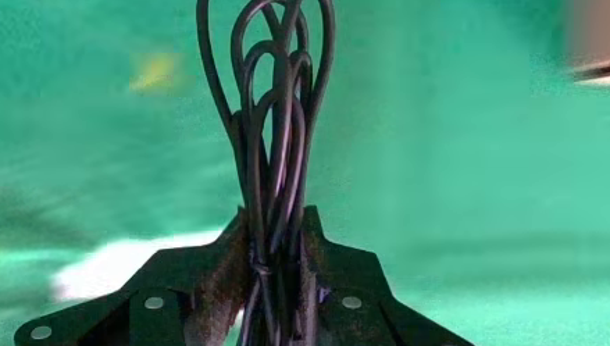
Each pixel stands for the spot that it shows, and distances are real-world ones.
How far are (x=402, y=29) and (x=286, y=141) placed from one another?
120 mm

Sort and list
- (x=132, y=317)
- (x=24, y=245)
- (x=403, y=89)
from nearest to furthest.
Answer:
(x=132, y=317) < (x=24, y=245) < (x=403, y=89)

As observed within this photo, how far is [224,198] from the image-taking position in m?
0.210

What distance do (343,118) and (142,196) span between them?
0.079 metres

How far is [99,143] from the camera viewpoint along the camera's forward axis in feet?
0.633

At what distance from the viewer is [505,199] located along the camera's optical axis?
259 millimetres

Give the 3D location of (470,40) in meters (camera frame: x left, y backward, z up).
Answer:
(-0.064, -0.251, 0.051)

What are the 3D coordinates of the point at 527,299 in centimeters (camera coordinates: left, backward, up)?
(-9.3, -26.5, -5.4)

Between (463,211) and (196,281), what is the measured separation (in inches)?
6.33

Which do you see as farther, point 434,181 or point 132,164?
point 434,181

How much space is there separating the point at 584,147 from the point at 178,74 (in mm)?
179

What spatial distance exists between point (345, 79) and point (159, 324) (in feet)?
0.487

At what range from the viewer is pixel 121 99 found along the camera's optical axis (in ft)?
0.642

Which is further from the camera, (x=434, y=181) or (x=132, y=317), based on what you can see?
(x=434, y=181)

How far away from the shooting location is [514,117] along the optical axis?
261mm

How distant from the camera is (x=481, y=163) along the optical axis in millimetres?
254

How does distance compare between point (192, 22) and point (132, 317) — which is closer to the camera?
point (132, 317)

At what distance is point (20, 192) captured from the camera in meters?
0.183

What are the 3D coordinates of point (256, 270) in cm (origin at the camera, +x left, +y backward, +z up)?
(1.2, -14.0, -2.3)

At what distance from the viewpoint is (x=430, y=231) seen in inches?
9.64

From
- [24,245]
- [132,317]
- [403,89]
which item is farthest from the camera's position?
[403,89]

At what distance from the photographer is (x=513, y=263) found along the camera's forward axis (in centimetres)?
26.2
